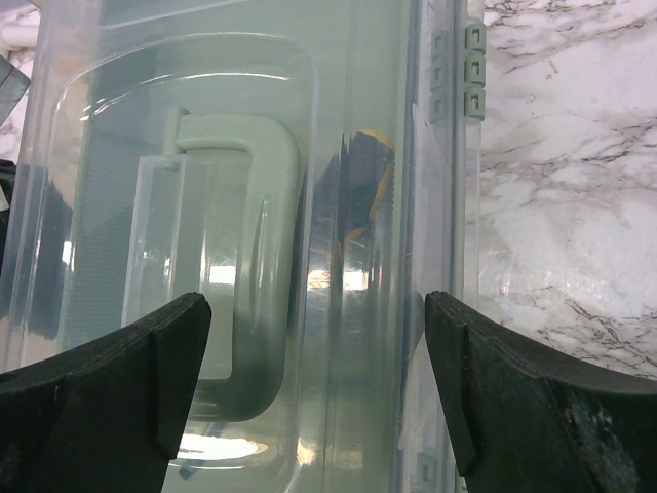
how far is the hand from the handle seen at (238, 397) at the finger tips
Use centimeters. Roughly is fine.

6 centimetres

